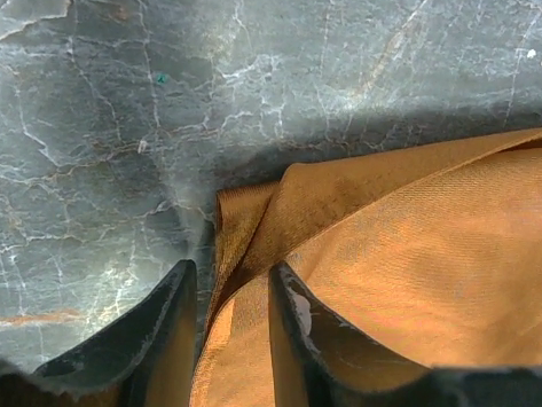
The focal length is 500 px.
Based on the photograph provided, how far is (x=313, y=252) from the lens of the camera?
16.4cm

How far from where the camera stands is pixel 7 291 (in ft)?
0.457

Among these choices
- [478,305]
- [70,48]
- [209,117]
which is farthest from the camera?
[478,305]

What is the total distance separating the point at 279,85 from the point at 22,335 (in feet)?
0.363

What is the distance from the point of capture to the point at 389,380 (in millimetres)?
67

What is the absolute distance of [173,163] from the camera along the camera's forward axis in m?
0.133

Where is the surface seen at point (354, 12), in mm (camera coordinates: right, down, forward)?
(20, -47, 124)

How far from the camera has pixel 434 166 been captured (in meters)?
0.150

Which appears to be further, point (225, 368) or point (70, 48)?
point (225, 368)

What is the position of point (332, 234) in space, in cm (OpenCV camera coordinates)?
(2.0, 1.0, 16.2)

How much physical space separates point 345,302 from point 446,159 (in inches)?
2.59

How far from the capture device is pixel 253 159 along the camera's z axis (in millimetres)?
141

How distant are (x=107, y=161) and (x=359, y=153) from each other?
74 millimetres

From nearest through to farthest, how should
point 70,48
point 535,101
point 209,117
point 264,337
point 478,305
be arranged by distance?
point 70,48 < point 209,117 < point 535,101 < point 264,337 < point 478,305

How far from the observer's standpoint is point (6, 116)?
111 millimetres

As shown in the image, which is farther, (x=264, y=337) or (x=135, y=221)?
(x=264, y=337)

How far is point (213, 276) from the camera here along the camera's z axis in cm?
16.3

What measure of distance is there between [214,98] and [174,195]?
0.101 ft

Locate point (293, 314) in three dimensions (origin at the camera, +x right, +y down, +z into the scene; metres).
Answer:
(0.004, 0.022, 0.099)

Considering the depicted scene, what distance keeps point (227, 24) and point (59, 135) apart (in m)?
0.049

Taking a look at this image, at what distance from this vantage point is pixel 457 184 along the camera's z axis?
0.163 m

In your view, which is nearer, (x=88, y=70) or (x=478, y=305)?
(x=88, y=70)
